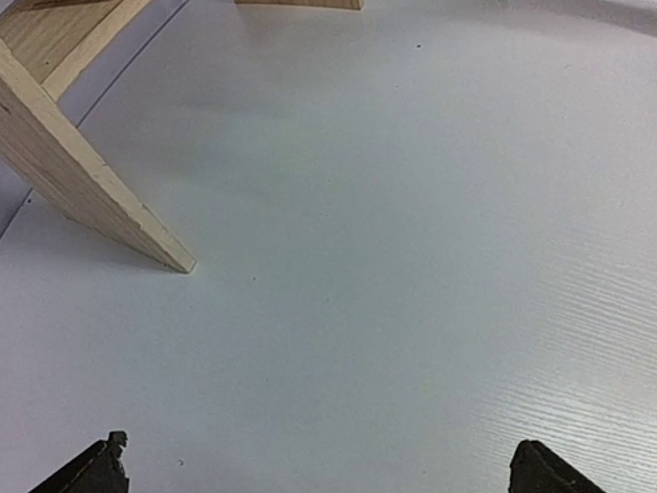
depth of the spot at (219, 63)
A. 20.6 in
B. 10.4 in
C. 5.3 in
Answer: A.
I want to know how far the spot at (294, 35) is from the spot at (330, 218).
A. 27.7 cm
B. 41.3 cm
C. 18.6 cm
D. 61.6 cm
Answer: A.
